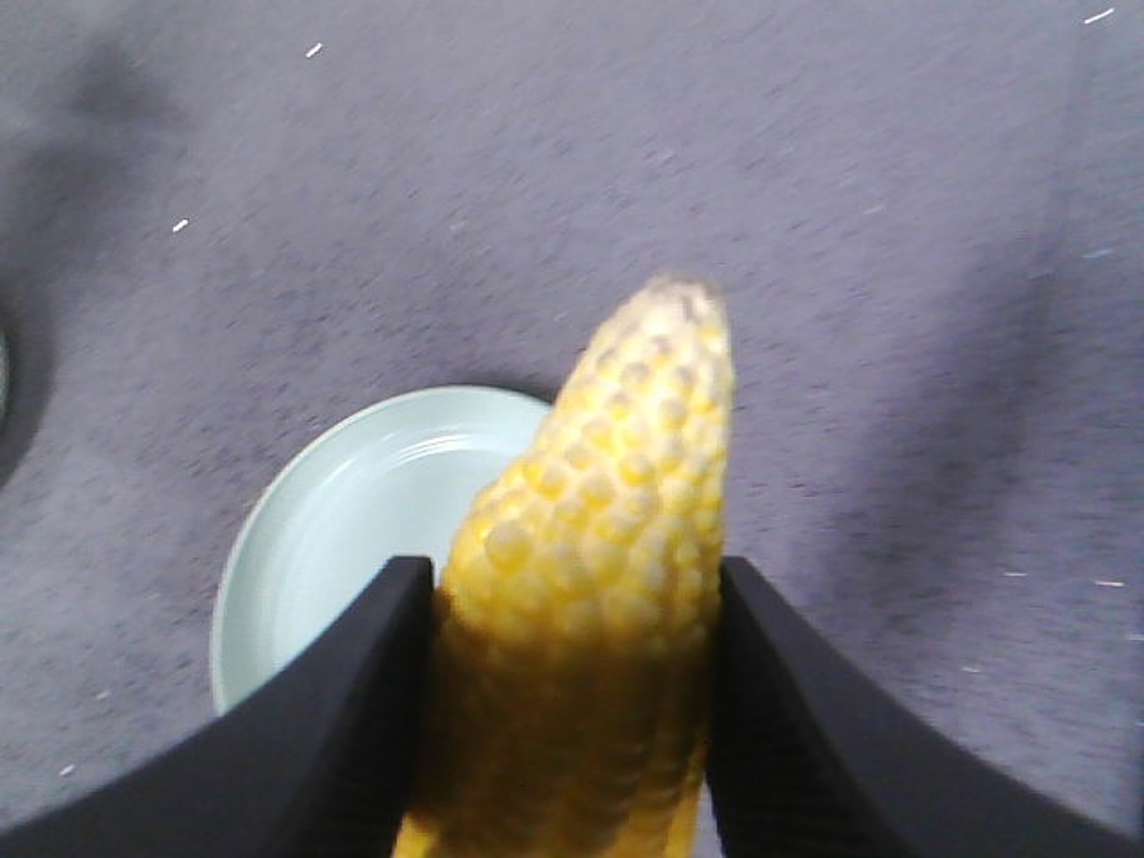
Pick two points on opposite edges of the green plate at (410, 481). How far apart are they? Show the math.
Actual span: about 16.2 cm
Endpoints: (215, 611), (535, 400)
Span in the image = sqrt((535 - 215)^2 + (611 - 400)^2) = 383 px
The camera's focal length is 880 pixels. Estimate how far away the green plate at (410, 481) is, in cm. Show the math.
Distance = focal length * actual span / span in the image = 880 * 16.2 / 383 = 37.2 cm
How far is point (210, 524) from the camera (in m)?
0.432
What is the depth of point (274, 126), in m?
0.547
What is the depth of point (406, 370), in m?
0.438
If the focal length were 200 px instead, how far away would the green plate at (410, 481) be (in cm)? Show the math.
Distance = focal length * actual span / span in the image = 200 * 16.2 / 383 = 8.5 cm
